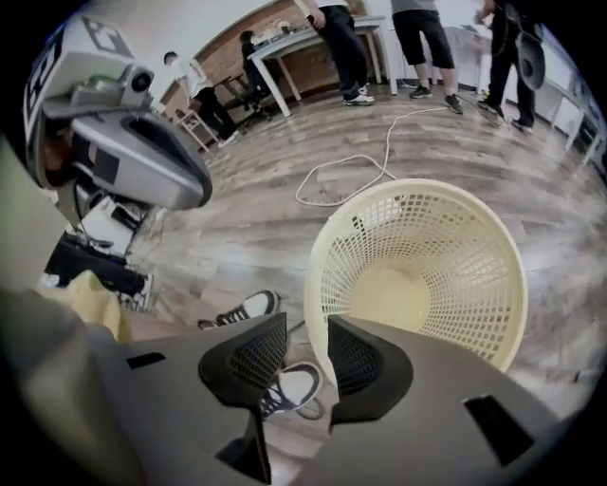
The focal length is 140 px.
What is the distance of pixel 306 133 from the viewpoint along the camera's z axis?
870 millimetres

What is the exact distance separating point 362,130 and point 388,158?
0.329 metres

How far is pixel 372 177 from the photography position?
0.503 meters

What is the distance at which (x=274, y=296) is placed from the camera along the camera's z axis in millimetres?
418

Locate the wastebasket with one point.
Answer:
[426, 266]

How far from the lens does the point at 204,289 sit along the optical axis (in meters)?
0.577

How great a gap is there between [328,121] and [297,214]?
2.867 feet

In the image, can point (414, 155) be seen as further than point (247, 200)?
No

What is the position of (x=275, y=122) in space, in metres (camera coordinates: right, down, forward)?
(-0.343, -1.314, 1.264)

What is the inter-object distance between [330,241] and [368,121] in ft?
3.357

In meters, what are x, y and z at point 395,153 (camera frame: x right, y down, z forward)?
(0.403, -0.407, 0.519)

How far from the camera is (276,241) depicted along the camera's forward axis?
1.763ft

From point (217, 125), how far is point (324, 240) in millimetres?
2314

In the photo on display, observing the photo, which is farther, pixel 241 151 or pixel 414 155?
pixel 241 151

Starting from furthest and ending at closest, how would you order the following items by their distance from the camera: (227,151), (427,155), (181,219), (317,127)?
(227,151), (181,219), (317,127), (427,155)

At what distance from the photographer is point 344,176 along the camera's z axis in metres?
0.559

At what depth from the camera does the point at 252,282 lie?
1.631 ft

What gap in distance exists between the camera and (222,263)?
0.599m
